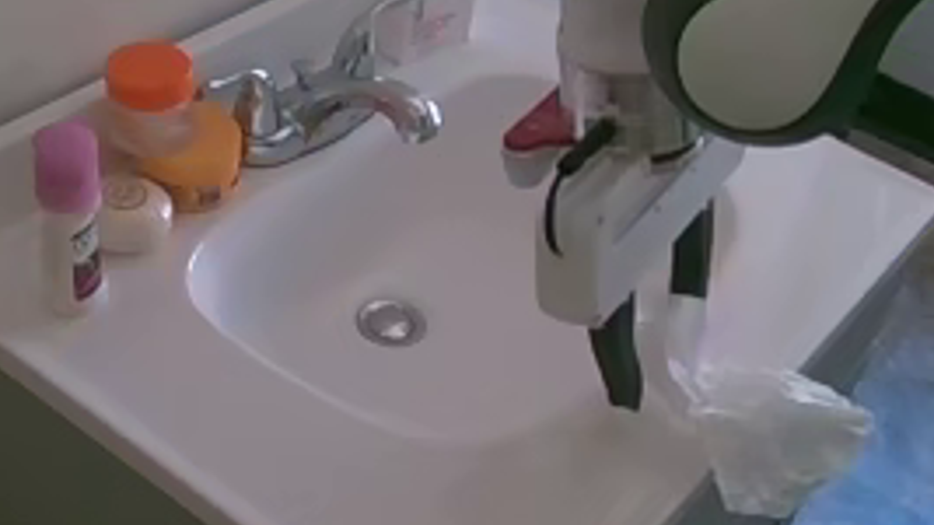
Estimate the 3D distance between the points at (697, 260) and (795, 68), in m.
0.289
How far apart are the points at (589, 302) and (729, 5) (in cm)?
20.1
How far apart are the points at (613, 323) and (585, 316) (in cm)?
5.3
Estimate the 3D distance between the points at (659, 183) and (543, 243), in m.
0.087
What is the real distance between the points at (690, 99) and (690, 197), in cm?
20.1
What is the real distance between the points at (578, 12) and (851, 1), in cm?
17.3
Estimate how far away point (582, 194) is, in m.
0.710
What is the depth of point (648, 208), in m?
0.756
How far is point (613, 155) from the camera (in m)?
0.734
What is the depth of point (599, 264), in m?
0.722
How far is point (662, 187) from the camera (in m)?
0.767
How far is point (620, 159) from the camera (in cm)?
73.0
